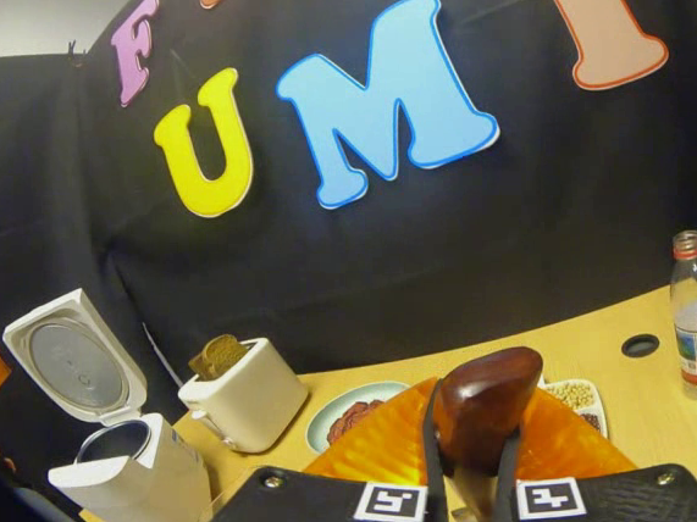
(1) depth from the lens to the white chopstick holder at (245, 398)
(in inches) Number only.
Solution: 25.1
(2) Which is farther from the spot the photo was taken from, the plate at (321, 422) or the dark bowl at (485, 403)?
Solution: plate
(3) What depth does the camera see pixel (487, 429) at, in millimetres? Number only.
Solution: 94
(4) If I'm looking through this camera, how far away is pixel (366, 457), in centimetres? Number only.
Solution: 9.6
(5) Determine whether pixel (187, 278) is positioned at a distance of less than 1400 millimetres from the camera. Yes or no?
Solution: Yes.
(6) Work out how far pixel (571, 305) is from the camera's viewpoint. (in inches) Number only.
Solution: 22.6
